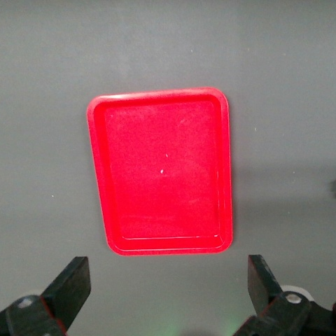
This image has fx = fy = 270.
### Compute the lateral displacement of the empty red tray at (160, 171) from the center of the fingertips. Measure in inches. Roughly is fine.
left 2 in

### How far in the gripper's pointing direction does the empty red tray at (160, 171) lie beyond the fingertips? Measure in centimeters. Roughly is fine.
approx. 40 cm

